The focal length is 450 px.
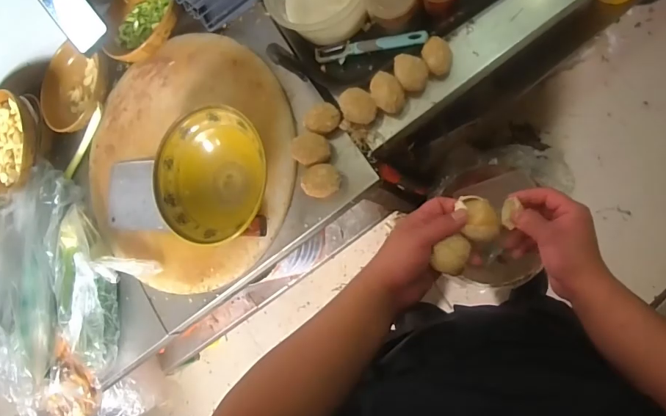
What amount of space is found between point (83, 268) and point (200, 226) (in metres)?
0.256

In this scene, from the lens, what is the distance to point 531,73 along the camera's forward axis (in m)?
1.016

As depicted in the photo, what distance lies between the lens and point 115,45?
757 millimetres

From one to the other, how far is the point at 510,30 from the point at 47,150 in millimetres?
914

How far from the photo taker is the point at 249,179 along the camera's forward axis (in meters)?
0.655

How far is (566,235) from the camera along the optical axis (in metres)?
0.408

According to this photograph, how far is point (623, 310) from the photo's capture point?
36.0 cm

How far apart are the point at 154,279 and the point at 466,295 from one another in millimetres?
975

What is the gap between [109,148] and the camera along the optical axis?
77.0 centimetres

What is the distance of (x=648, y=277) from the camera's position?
4.001 feet

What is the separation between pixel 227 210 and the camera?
667 millimetres

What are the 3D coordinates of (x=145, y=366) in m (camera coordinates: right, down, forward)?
(-0.509, 0.428, 1.071)

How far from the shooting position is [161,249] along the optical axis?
2.401ft

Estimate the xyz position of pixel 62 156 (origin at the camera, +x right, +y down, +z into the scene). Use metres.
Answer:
(-0.584, -0.071, 0.831)

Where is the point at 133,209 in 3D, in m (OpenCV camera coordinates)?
(-0.353, 0.019, 0.741)
